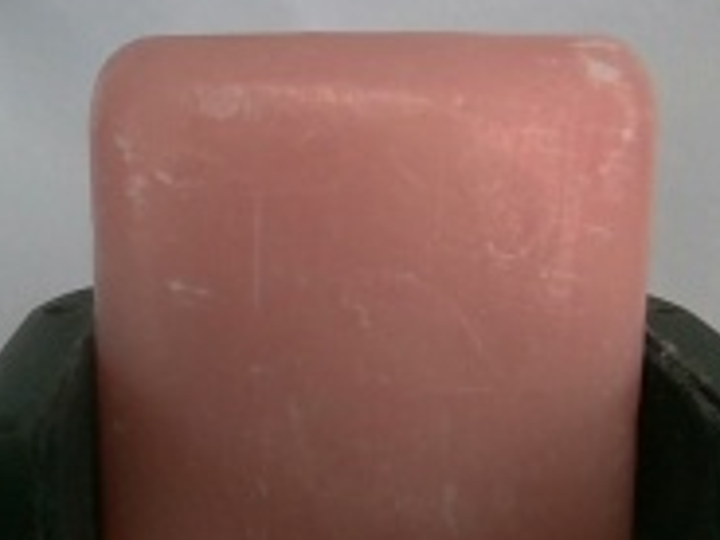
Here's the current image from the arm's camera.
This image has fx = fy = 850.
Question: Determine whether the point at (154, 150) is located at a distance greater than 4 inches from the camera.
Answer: No.

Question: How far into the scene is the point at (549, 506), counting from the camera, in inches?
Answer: 3.1 inches.

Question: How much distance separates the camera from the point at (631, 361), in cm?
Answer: 8.1 centimetres.

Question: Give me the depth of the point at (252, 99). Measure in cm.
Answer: 7.3 centimetres.

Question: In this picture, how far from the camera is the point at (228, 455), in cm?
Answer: 7.5 centimetres.

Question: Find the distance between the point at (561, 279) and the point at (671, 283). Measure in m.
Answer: 0.089 metres.

